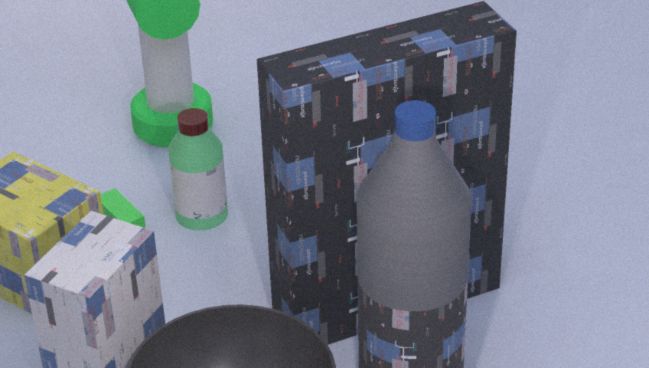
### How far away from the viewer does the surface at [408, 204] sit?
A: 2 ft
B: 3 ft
B

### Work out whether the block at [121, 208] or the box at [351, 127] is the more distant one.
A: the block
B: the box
A

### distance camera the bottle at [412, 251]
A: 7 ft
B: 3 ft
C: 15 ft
B

